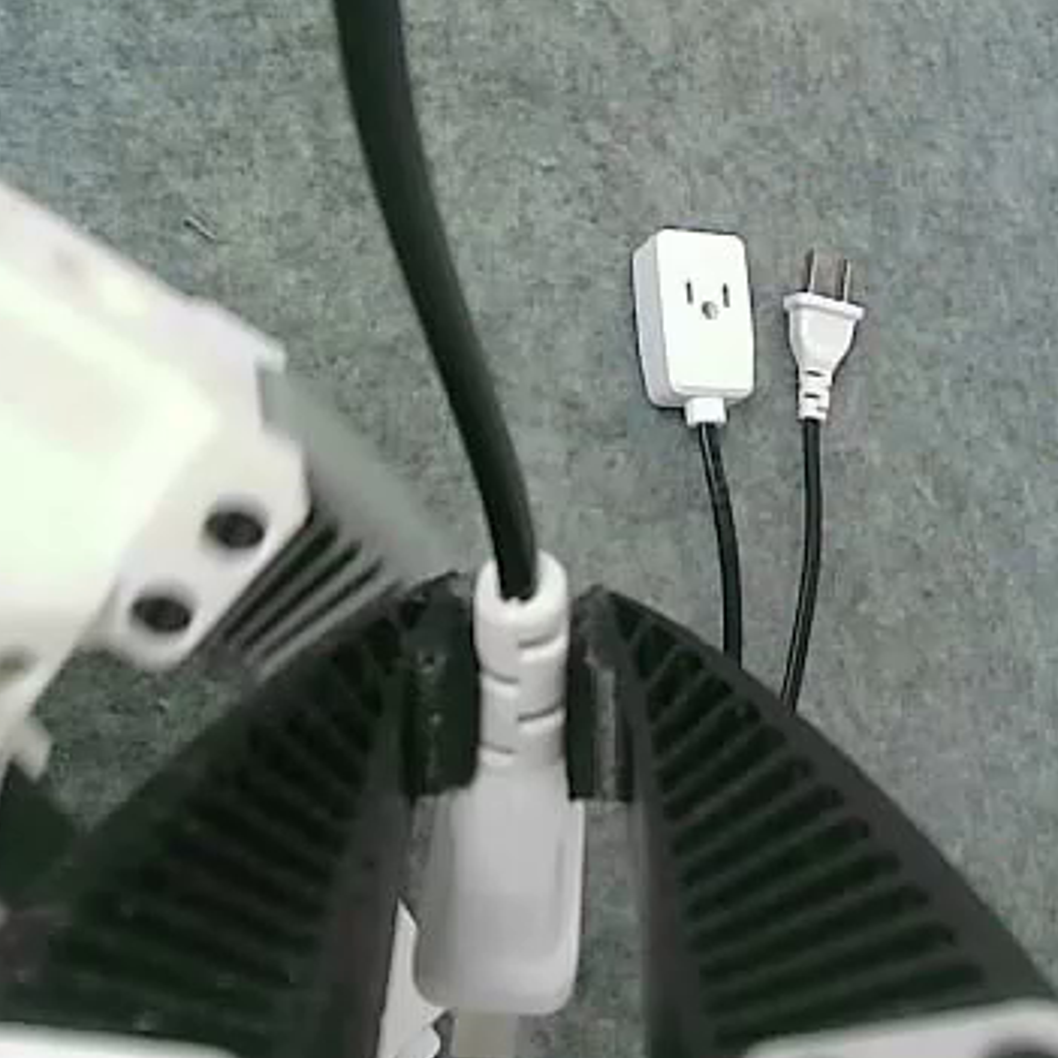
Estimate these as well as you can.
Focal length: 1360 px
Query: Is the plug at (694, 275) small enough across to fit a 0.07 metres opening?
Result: Yep.
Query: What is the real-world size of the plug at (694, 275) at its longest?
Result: 5.6 centimetres.
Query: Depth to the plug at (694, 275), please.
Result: 39.5 centimetres.
